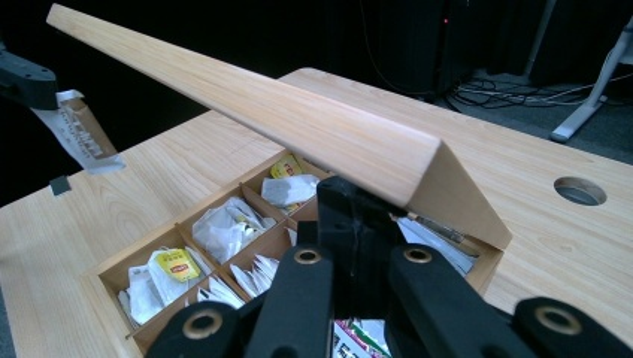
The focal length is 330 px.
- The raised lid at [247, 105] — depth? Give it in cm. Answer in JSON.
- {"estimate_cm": 8.2}
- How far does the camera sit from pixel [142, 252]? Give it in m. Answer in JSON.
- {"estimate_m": 0.268}
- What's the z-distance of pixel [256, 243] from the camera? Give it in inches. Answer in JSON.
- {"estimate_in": 10.3}
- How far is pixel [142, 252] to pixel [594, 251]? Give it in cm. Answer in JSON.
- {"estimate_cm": 41.4}
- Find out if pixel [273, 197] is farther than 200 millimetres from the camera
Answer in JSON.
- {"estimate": true}
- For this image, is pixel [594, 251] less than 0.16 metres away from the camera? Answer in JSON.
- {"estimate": false}
